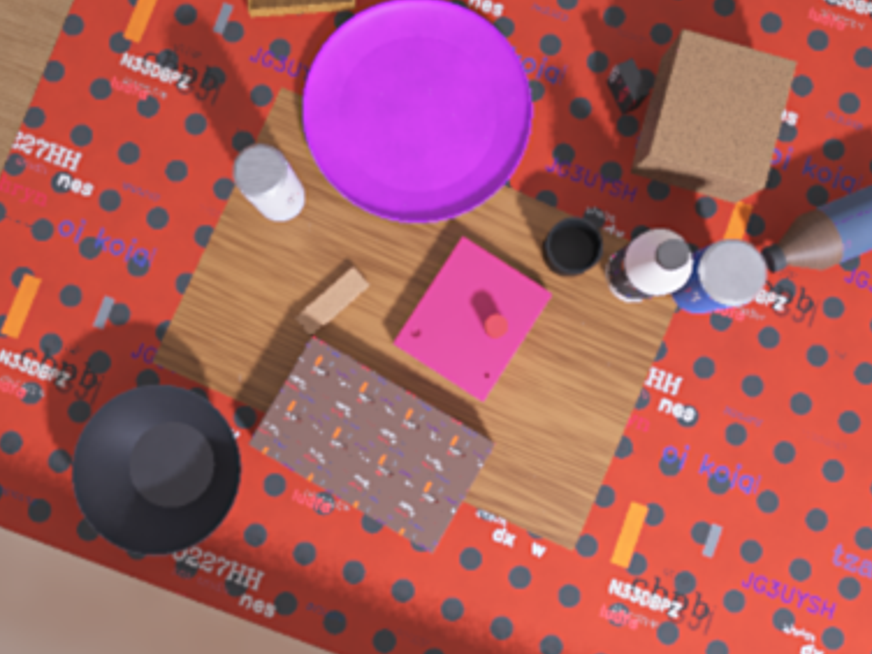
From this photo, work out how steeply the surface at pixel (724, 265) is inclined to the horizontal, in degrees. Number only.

0

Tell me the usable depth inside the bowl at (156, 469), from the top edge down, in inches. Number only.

2.2

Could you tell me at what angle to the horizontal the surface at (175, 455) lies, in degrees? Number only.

0

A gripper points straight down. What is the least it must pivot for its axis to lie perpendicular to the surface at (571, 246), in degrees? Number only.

0

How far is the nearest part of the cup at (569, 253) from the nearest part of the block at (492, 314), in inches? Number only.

0.9

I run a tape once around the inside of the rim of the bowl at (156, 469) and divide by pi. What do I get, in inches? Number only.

6.7

